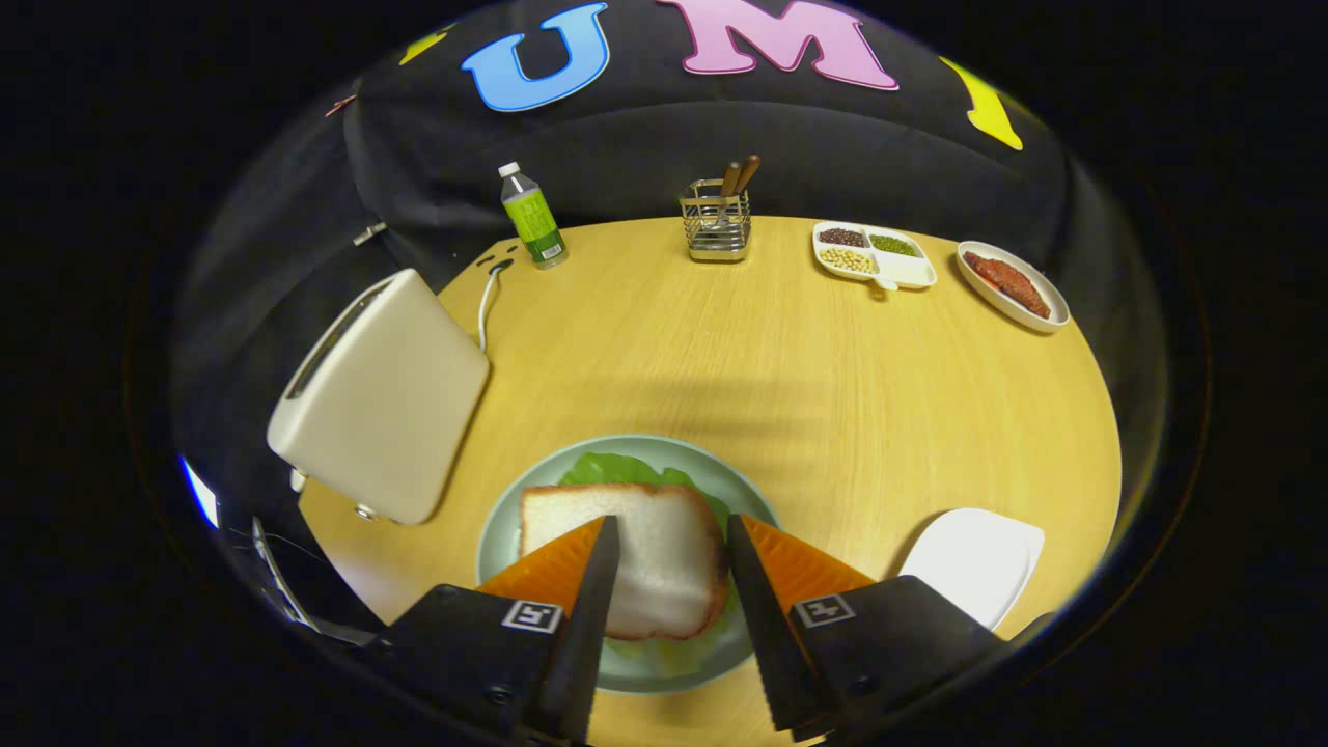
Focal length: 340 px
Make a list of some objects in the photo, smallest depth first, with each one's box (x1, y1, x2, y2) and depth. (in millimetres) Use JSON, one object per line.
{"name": "white divided tray", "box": [812, 221, 938, 290], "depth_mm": 320}
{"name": "metal wire basket", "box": [680, 178, 751, 261], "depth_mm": 392}
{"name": "green labeled bottle", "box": [499, 162, 568, 269], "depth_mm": 401}

